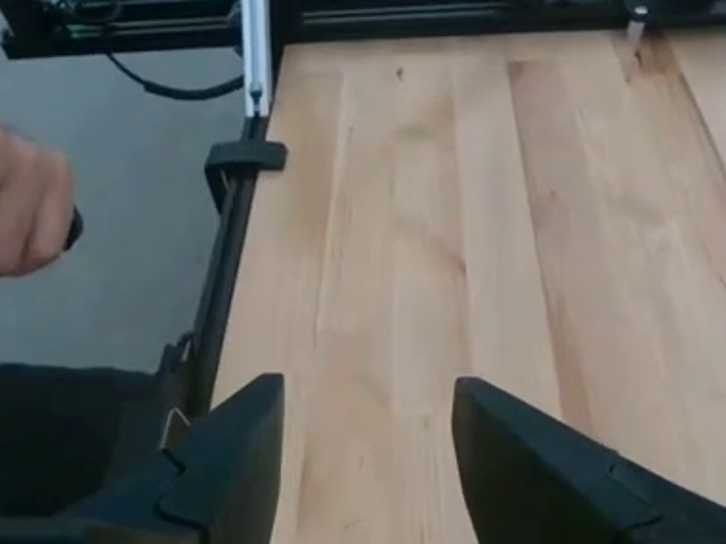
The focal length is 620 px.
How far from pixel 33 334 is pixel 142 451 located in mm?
1327

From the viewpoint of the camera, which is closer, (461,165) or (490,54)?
(461,165)

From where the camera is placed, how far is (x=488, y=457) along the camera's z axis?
0.088 metres

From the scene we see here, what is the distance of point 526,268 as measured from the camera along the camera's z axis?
0.407 m

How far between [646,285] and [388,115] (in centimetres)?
24.0

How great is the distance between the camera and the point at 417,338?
0.376 metres

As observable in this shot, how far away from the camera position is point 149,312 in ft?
4.734

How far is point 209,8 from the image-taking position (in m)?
0.608

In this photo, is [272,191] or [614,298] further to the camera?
[272,191]

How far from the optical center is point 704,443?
327 millimetres

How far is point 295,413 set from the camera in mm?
348

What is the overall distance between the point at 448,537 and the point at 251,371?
145 millimetres

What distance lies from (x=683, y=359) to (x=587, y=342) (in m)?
0.051

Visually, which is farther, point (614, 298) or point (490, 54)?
point (490, 54)

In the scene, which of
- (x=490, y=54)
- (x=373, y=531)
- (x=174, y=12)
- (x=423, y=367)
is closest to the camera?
(x=373, y=531)

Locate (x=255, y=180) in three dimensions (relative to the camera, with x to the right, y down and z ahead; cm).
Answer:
(-8.3, -7.0, 47.5)

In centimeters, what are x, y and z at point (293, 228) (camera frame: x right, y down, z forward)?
(-5.0, -3.1, 44.0)

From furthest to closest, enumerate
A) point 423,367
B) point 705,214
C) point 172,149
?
1. point 172,149
2. point 705,214
3. point 423,367

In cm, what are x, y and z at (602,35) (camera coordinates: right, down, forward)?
(21.3, -21.1, 57.3)

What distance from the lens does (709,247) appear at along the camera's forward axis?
41.1cm

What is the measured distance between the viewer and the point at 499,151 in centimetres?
48.0

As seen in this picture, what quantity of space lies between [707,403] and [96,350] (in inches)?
51.70

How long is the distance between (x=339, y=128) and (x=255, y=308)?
185 millimetres
